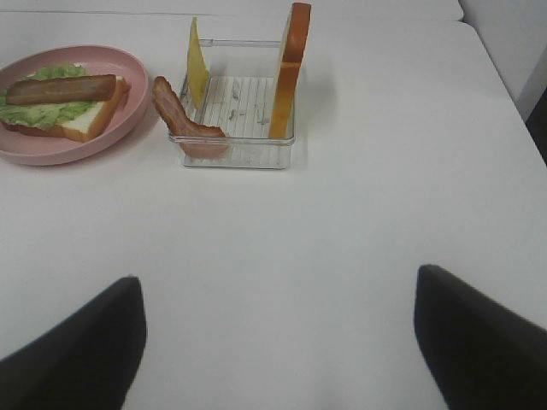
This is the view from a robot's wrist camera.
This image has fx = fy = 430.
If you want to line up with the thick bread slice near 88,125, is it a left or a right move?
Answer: Left.
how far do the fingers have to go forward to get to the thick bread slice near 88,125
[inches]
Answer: ~15.2 in.
